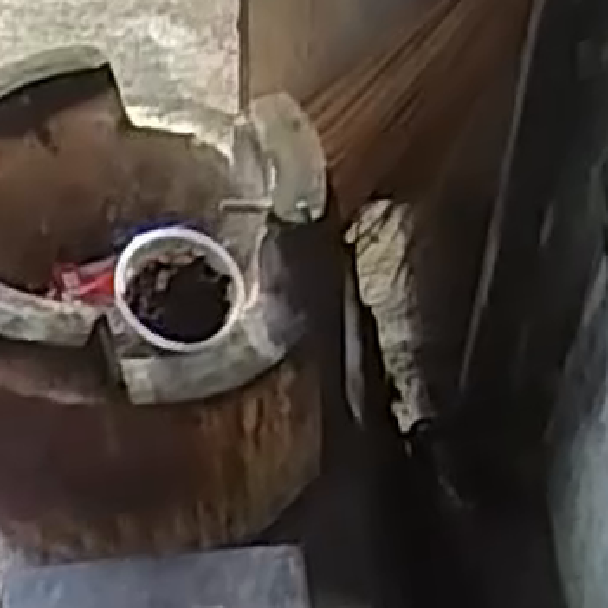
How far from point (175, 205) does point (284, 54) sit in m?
0.232

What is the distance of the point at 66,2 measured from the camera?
2.024m

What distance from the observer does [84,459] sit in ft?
3.325

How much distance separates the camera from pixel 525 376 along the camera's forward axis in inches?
53.19

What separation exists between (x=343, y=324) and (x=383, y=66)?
0.230 meters

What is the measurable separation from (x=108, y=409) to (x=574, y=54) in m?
0.457

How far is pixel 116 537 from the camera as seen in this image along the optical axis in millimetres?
1114

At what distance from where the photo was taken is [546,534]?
133.8 centimetres

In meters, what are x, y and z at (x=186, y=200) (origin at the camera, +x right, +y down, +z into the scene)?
(-0.099, -0.087, 1.172)

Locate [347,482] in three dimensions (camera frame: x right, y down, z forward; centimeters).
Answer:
(4.6, 19.0, 146.3)

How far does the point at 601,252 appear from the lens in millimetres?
1226

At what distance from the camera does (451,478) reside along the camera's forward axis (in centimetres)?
141.8

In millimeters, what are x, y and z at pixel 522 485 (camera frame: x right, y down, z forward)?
(218, 182, 1369)

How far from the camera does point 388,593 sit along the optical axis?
1.424 metres

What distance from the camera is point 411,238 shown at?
146.0 centimetres
